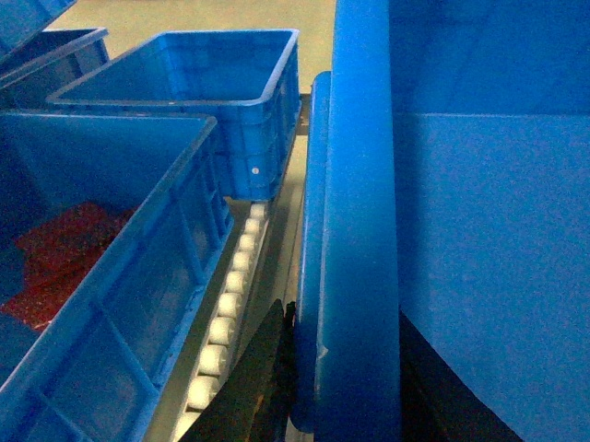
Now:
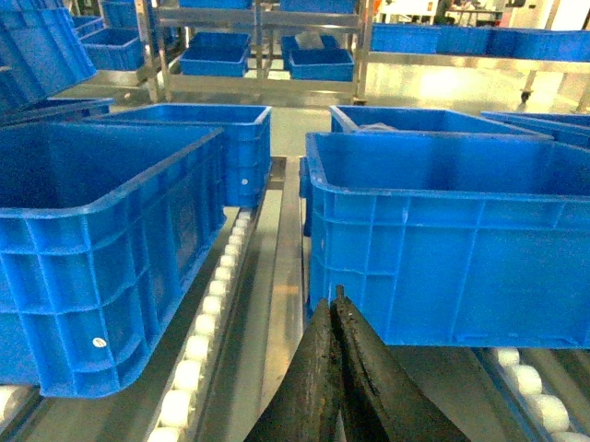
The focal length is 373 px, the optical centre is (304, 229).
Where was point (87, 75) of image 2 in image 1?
[63, 4]
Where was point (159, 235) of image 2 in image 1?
[104, 370]
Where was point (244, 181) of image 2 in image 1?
[255, 171]
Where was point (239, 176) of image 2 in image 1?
[247, 165]
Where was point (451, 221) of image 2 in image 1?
out of view
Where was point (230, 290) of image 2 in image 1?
[224, 357]
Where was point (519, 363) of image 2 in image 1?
out of view
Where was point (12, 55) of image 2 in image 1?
out of view
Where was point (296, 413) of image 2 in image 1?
on the gripper
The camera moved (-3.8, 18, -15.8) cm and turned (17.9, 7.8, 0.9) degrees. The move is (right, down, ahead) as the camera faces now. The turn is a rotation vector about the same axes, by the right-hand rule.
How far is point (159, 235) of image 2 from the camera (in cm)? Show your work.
Match in image 1: (104, 370)
Lens distortion: small
Without the rotation = (104, 370) rotated by (-17.9, -7.8, -0.9) degrees = (-17, 557)
Disparity in y = 557 - 235 = 322 px
Pixels from centre = 557 - 229 = 328 px
Depth = (focal length * move down - pixels from centre * move ahead) / disparity = (373 * 18 - 328 * (-15.8)) / 322 = (6714 - (-5182.4)) / 322 = 11896.4 / 322 = 36.9 cm
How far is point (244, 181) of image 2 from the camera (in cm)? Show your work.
Match in image 1: (255, 171)
Lens distortion: small
Without the rotation = (255, 171) rotated by (-17.9, -7.8, -0.9) degrees = (202, 290)
Disparity in y = 290 - 181 = 109 px
Pixels from centre = 290 - 229 = 61 px
Depth = (focal length * move down - pixels from centre * move ahead) / disparity = (373 * 18 - 61 * (-15.8)) / 109 = (6714 - (-963.8)) / 109 = 7677.8 / 109 = 70.4 cm
